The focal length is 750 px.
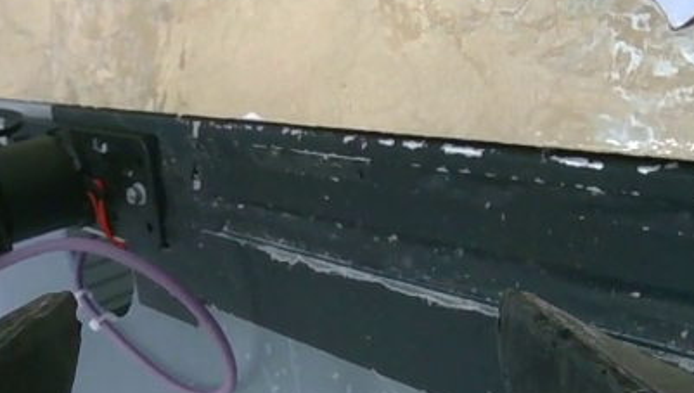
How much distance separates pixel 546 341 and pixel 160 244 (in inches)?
13.72

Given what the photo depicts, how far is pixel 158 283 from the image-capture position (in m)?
0.463

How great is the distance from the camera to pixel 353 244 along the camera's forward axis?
0.339 m

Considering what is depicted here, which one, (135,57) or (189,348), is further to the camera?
(189,348)

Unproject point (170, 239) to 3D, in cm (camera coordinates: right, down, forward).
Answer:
(-10.5, 2.6, 44.0)

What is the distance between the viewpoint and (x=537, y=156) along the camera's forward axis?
26.7cm

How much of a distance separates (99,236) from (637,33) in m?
0.367

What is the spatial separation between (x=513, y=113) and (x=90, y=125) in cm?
30.3

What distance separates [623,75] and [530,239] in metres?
0.067

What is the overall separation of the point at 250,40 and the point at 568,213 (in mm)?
172

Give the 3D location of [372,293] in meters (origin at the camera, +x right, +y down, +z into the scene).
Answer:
(0.011, 0.043, 0.335)

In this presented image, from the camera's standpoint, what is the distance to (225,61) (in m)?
0.373

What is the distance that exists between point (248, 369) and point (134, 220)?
0.117 m

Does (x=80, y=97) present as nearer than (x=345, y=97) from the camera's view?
No

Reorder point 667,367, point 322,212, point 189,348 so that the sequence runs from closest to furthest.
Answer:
point 667,367, point 322,212, point 189,348

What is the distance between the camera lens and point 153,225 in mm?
439

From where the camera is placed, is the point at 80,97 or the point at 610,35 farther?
the point at 80,97

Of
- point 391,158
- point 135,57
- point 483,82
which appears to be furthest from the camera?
point 135,57

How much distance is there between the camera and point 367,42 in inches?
12.12

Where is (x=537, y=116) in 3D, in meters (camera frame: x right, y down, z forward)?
(0.065, -0.027, 0.266)

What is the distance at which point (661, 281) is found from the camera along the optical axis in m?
0.247

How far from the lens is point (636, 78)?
0.240 m

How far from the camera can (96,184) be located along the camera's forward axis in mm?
467
